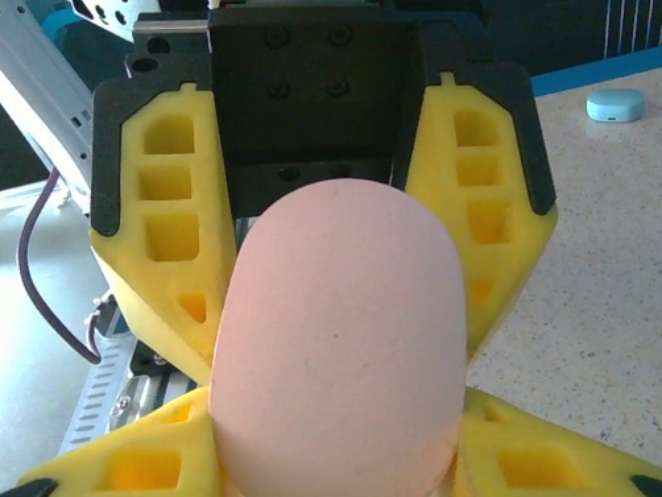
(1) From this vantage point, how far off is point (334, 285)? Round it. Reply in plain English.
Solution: The camera is 8 cm from point (334, 285).
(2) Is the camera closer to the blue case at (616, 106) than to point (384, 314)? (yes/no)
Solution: No.
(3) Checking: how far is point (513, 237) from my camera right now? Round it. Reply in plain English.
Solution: Somewhere near 11 cm.
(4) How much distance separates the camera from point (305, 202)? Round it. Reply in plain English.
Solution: Somewhere near 9 cm.
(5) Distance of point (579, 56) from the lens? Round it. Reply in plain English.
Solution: Maybe 71 cm.
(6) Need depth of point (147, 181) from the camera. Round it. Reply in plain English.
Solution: Estimated at 11 cm.
